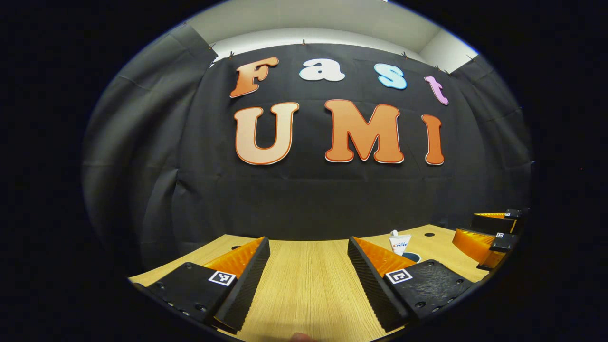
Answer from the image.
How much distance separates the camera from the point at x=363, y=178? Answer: 599 mm.
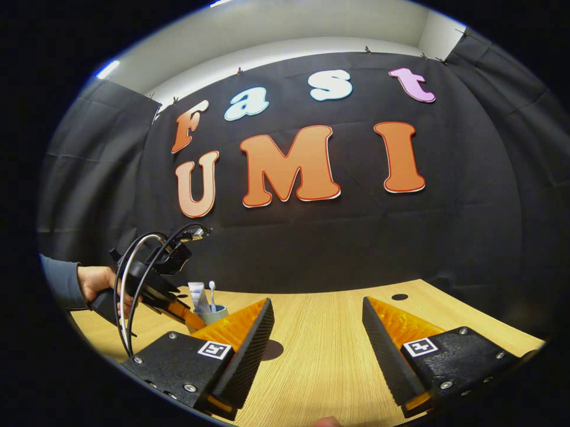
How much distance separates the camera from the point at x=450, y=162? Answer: 500 mm.
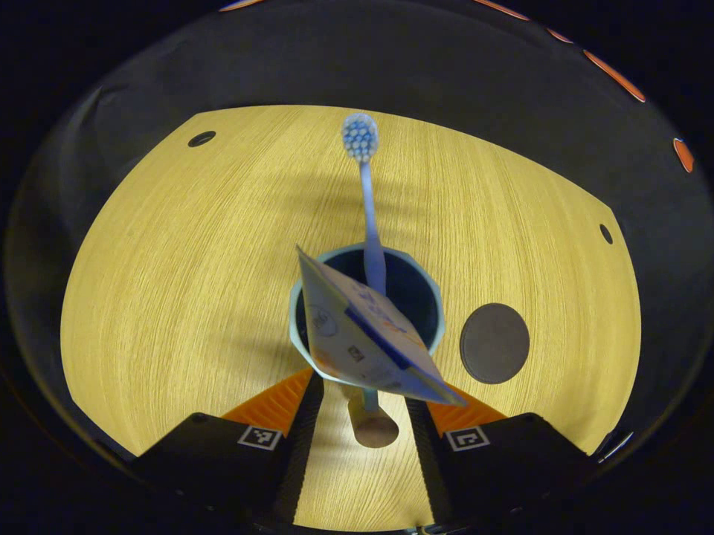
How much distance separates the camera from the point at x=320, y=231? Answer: 265 mm.
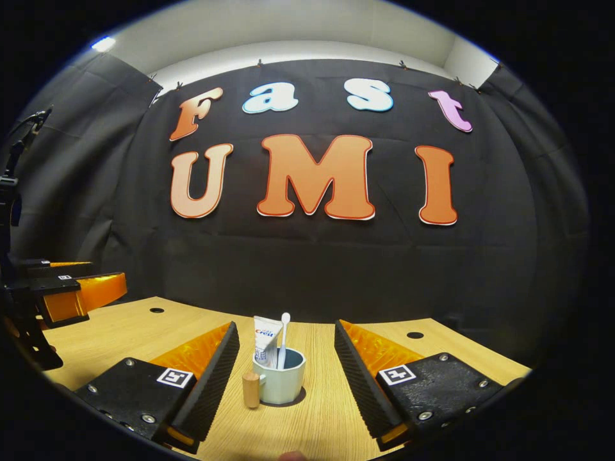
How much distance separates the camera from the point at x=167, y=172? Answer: 743 mm.
